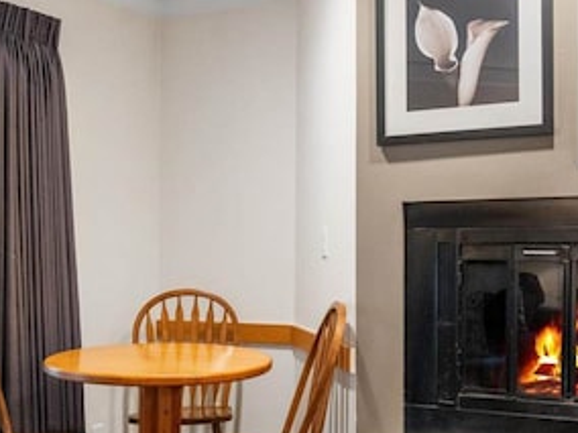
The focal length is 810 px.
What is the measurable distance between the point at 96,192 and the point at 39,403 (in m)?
1.01

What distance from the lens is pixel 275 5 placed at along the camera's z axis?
151 inches

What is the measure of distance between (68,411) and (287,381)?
964 mm

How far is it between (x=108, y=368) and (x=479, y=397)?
1.21 meters

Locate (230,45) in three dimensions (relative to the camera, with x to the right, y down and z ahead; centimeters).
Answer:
(-27, -81, 396)

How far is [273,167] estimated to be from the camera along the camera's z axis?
3.80m

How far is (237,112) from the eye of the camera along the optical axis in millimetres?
3924

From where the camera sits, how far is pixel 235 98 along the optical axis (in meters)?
3.93

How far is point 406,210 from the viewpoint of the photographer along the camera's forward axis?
107 inches

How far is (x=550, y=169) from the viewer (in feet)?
8.12

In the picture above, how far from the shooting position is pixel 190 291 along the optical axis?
3.73 metres

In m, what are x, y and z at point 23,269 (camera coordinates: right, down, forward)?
(-1.04, 0.21, 3.30)

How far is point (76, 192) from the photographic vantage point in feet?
12.2

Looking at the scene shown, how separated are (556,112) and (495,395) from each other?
0.92m

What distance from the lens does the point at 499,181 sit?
2.55 metres

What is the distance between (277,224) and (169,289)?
2.35 feet

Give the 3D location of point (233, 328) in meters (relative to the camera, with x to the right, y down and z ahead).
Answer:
(-0.25, 0.51, 3.71)

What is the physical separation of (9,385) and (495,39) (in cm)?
222

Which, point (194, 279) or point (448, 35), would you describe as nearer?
point (448, 35)

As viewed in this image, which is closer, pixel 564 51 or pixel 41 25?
pixel 564 51
